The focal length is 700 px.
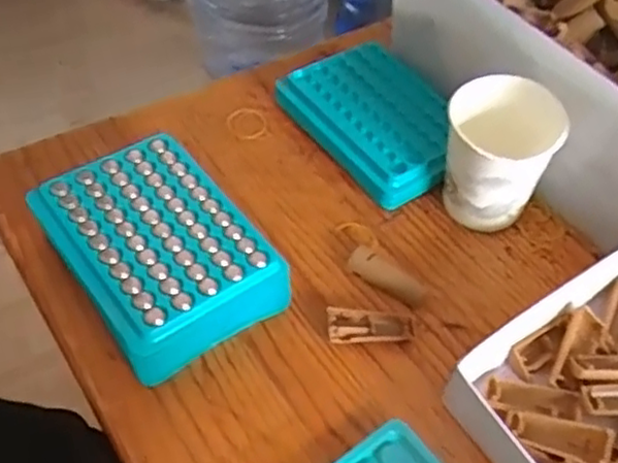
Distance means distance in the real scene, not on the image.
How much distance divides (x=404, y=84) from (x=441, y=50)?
34 millimetres

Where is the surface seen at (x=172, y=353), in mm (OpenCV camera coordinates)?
(-70, 62, 359)

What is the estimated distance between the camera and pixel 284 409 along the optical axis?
14.43 inches

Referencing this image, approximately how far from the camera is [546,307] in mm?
381

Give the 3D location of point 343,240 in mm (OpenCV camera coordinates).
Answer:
(21, 6, 437)

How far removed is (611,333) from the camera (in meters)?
0.40

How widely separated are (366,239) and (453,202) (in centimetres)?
6.4

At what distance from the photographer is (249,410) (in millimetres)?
366

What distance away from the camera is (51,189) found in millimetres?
393

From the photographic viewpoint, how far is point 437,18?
1.596 feet

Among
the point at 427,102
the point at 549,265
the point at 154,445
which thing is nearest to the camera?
the point at 154,445

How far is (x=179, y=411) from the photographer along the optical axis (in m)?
0.36

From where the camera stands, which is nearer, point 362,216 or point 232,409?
point 232,409

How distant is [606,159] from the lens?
42.9 centimetres

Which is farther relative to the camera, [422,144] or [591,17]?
[591,17]

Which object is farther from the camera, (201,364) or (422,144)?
(422,144)

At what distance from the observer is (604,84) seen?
417 millimetres

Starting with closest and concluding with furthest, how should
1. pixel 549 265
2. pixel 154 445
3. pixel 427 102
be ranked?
pixel 154 445, pixel 549 265, pixel 427 102

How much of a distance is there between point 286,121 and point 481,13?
0.15 metres

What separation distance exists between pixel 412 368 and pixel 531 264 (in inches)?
4.48

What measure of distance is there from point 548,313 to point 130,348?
0.23m

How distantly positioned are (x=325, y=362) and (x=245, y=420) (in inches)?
2.10

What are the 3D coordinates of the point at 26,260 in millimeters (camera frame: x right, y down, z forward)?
(-167, 17, 416)
